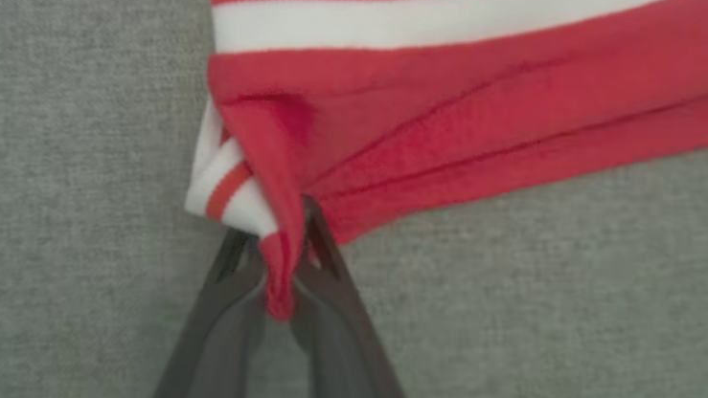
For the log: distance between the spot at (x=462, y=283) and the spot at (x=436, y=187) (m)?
Straight line: 0.022 metres.
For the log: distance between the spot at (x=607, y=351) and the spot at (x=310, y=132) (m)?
Straight line: 0.084 metres.
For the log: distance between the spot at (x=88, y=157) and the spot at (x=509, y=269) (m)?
Straight line: 0.095 metres.
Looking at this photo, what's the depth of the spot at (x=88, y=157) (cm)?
Its depth is about 9.2 centimetres.
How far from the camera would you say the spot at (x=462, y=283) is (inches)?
That's 4.3 inches.
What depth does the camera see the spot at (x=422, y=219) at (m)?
0.107 metres from the camera.
